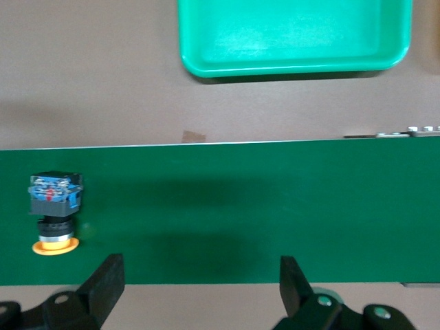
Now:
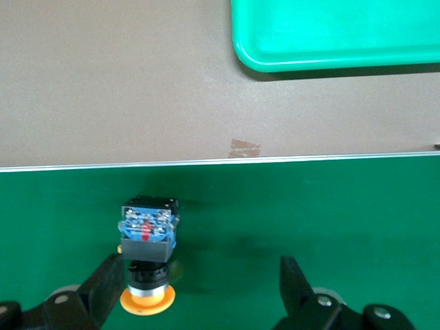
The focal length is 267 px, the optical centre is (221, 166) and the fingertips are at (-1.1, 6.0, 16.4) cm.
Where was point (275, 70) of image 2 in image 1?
[212, 76]
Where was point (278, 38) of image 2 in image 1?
[219, 50]
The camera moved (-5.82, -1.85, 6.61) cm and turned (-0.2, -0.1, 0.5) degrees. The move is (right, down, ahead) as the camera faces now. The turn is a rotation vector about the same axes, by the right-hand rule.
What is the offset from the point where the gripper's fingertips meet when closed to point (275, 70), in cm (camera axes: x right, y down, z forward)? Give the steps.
In image 1: (212, 76)
Lens distortion: small
Without the rotation = (212, 76) rotated by (0.2, 0.1, -0.5) degrees = (212, 75)
Shift in x = 212 - 275 = -63 px
Pixels from centre = 212 - 221 = -9 px
Depth = (focal length * move right - pixels from centre * move ahead) / shift = (267 * (-5.82) - (-9) * 6.61) / (-63) = (-1553.94 - (-59.49)) / (-63) = -1494.45 / (-63) = 23.7 cm
Right of the camera = (x - centre x) * depth / focal length = (275 - 221) * 23.7 / 267 = 4.8 cm
Down from the camera = (y - centre y) * depth / focal length = (70 - 166) * 23.7 / 267 = -8.5 cm
Offset = (right, down, depth) - fingertips = (4.8, -8.5, 23.7) - (-1.1, 6.0, 16.4) = (5.9, -14.5, 7.3) cm
Would closing now pinch that exact spot? no
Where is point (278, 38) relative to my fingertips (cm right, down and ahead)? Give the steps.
In image 1: (219, 50)
Lens distortion: small
Without the rotation = (219, 50) rotated by (0.2, 0.1, -0.5) degrees = (218, 49)
Shift in x = 218 - 278 = -60 px
Pixels from centre = 218 - 221 = -3 px
Depth = (focal length * move right - pixels from centre * move ahead) / shift = (267 * (-5.82) - (-3) * 6.61) / (-60) = (-1553.94 - (-19.83)) / (-60) = -1534.11 / (-60) = 25.6 cm
Right of the camera = (x - centre x) * depth / focal length = (278 - 221) * 25.6 / 267 = 5.5 cm
Down from the camera = (y - centre y) * depth / focal length = (38 - 166) * 25.6 / 267 = -12.3 cm
Offset = (right, down, depth) - fingertips = (5.5, -12.3, 25.6) - (-1.1, 6.0, 16.4) = (6.6, -18.3, 9.2) cm
Would closing now pinch that exact spot? no
